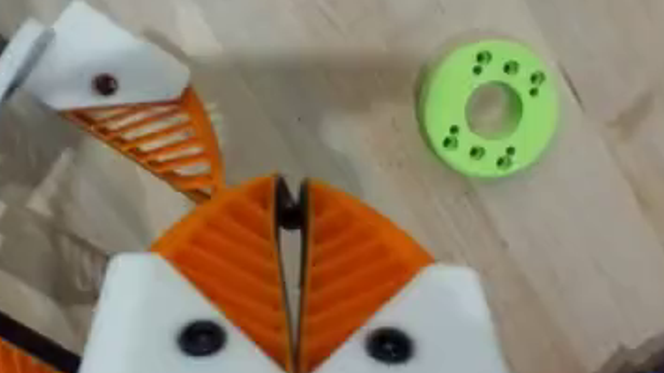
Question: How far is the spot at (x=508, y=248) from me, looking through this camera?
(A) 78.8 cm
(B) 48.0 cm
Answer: B

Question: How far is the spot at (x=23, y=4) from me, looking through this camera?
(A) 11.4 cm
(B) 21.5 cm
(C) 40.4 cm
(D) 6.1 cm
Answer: C

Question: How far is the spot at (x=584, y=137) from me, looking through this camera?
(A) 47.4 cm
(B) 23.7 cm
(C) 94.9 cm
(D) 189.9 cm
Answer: A

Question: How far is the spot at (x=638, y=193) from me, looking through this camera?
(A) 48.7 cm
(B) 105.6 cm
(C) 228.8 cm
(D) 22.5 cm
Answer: A

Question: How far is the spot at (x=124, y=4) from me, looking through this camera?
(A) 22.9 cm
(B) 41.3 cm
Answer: B

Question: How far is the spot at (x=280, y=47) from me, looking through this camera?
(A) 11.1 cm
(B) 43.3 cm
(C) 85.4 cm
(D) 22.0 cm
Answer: B

